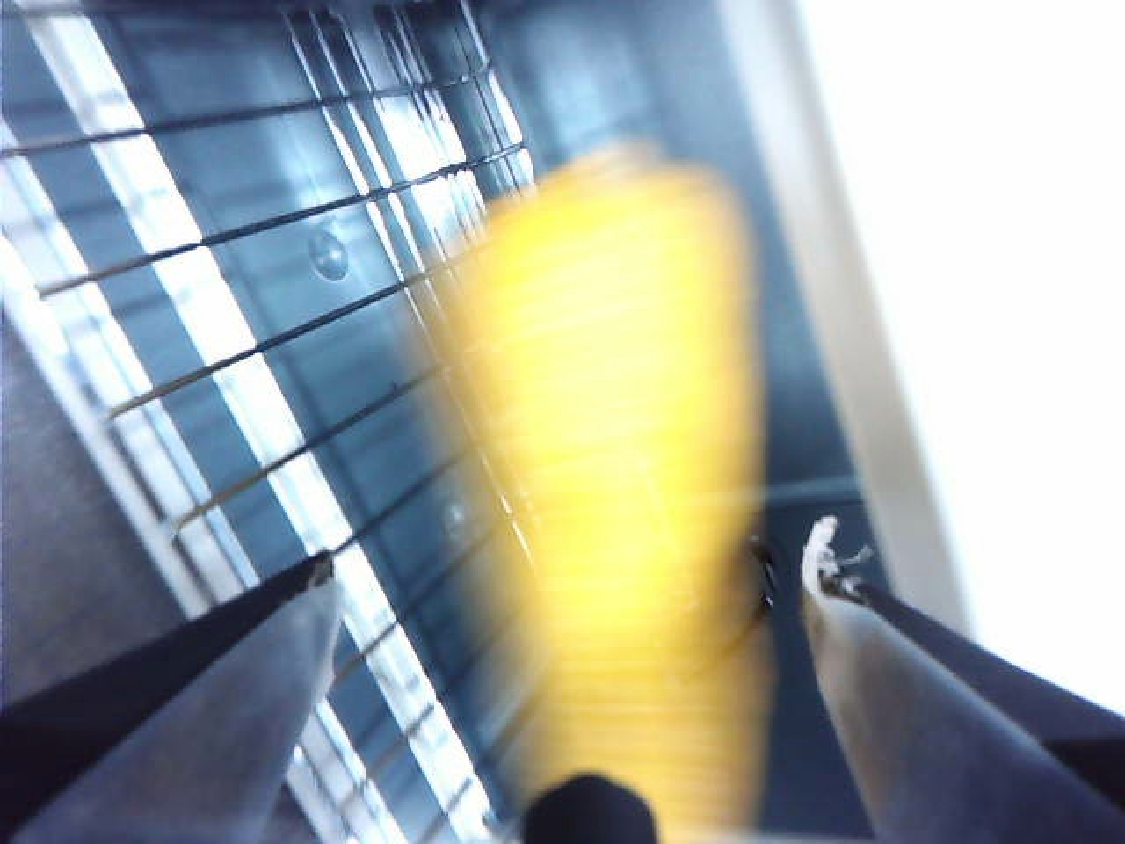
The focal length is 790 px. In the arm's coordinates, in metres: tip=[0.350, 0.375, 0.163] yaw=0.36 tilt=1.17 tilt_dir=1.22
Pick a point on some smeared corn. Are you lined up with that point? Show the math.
Smeared corn: at (616, 510)
Where the gripper would land if lowered vertically: (109, 629)
Offset right in the picture ~ 0.092 m
Offset up in the picture ~ 0.040 m
Picture right, in the arm's axes = (cos(yaw), sin(yaw)) = (cos(0.36), sin(0.36)) = (0.936, 0.352)
Picture up, in the arm's axes = (-sin(yaw), cos(yaw)) = (-0.352, 0.936)
Move = offset right * picture right + offset up * picture up = 0.092 * (0.936, 0.352) + 0.040 * (-0.352, 0.936) = (0.072, 0.070) m
Target = tip + move = (0.350, 0.375) + (0.072, 0.070) = (0.422, 0.445) m
Distance to move = sqrt(0.072**2 + 0.070**2) = 0.100 m
Lined up (within 0.02 m)? 0.100 >= 0.02, so no
